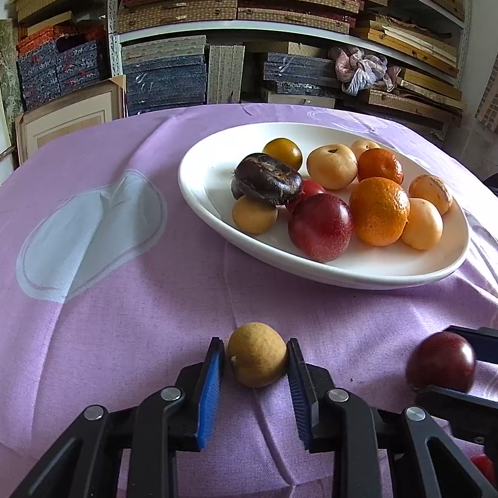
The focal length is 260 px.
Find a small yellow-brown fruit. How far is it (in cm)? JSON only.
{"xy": [257, 360], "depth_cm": 10.6}
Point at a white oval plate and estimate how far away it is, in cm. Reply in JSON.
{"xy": [187, 178], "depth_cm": 17.4}
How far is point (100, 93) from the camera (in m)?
0.787
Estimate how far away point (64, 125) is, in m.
0.815
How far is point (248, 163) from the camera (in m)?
0.148
